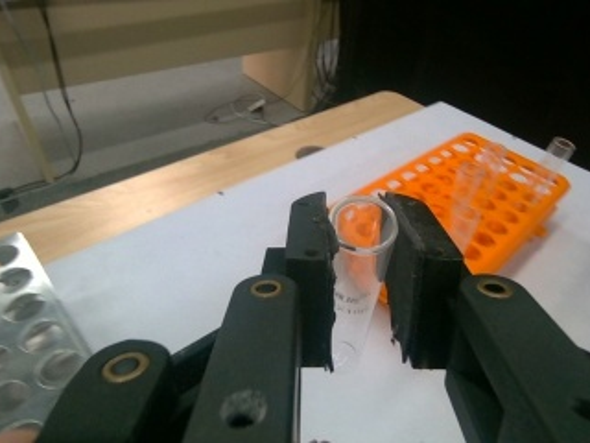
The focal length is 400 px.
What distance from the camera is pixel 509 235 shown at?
318 mm

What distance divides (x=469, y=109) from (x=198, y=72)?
5.318ft

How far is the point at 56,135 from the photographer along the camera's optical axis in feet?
5.539

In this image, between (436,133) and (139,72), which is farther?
(139,72)

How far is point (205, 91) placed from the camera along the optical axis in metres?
2.129

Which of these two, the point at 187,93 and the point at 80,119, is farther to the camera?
the point at 187,93

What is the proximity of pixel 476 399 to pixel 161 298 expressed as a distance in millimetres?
282

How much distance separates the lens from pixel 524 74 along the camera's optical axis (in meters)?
1.046

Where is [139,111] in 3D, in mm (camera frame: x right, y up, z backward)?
(-738, 522, -1935)

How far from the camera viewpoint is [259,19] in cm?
162.2

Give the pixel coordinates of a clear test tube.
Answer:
(358, 277)

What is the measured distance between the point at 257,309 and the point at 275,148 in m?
0.468

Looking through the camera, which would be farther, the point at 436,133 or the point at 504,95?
the point at 504,95

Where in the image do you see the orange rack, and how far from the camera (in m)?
[515,198], 0.355 m

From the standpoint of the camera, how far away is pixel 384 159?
480mm

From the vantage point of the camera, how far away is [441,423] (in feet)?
0.828

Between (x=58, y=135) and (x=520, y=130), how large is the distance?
1714 millimetres

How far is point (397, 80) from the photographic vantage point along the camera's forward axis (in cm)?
145.6

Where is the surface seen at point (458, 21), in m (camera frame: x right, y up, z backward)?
(0.490, 0.600, -1.169)
